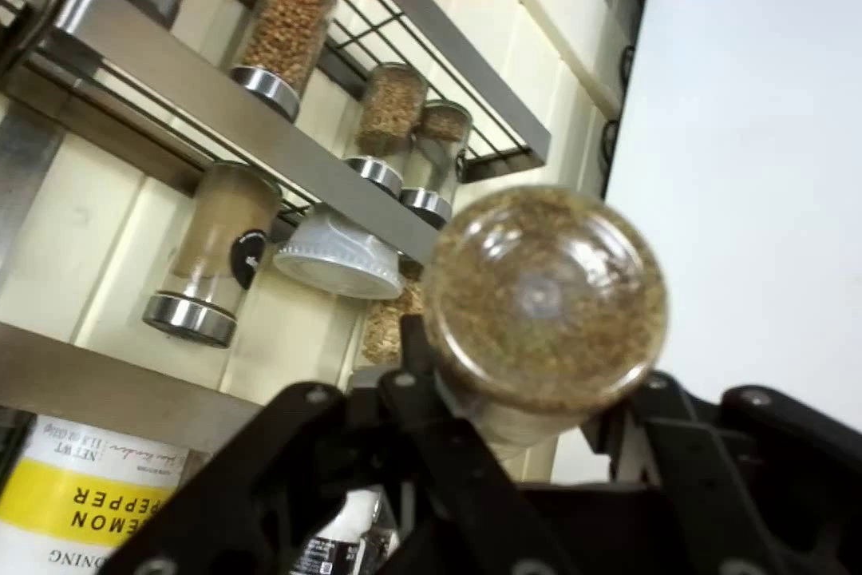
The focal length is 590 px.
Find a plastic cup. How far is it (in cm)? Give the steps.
Location: (340, 259)
Edge pixels: (292, 234), (400, 293)
Size in pixels = √((400 - 292)² + (293 - 234)²) = 123 px
Actual size ≈ 6.6 cm
Distance = focal length × actual size / size in pixels = 590 × 6.6 / 123 = 31.7 cm
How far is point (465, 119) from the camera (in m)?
0.411
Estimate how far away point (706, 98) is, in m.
0.546
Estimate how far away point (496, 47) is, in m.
0.537
